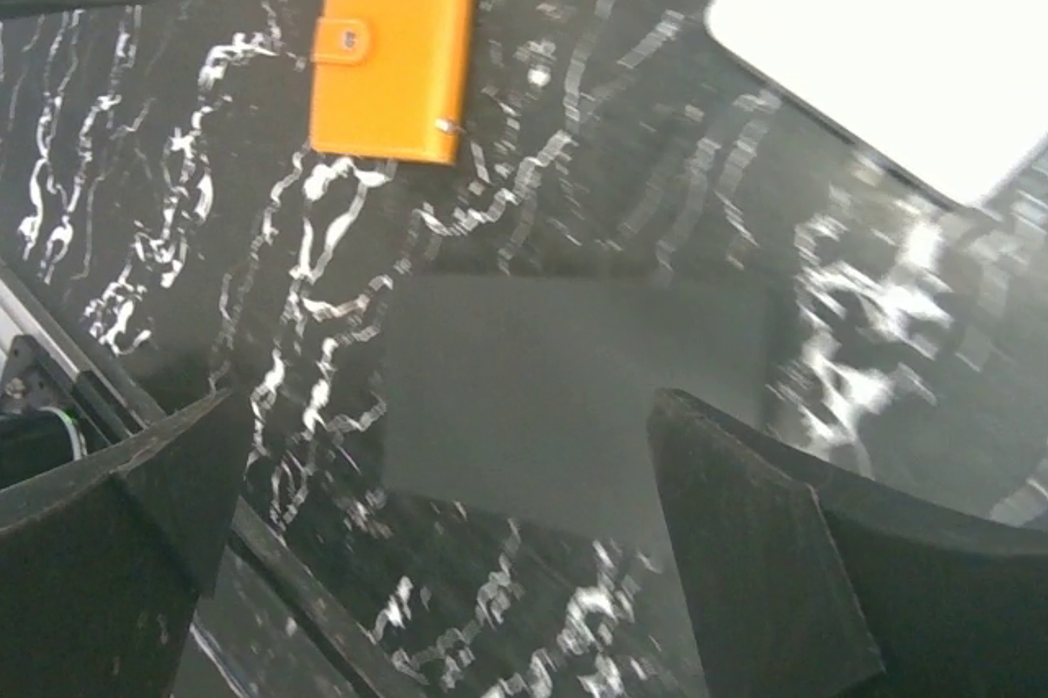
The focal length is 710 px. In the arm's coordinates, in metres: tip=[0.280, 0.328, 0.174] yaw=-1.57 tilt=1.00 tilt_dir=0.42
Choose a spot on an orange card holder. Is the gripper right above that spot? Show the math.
Orange card holder: pixel (391, 48)
Spot straight below the gripper: (639, 363)
Offset right in the picture ≈ -0.114 m
Offset up in the picture ≈ 0.140 m
Picture right, in the arm's axes = (cos(yaw), sin(yaw)) = (cos(-1.57), sin(-1.57)) = (0.001, -1.000)
Picture up, in the arm's axes = (-sin(yaw), cos(yaw)) = (1.000, 0.001)
Move = offset right × picture right + offset up × picture up = -0.114 × (0.001, -1.000) + 0.140 × (1.000, 0.001) = (0.140, 0.114) m
Goal = tip + move = (0.280, 0.328) + (0.140, 0.114) = (0.420, 0.442) m
Distance to move = √(0.140² + 0.114²) = 0.181 m
Lined up (within 0.02 m)? 0.181 ≥ 0.02, so no
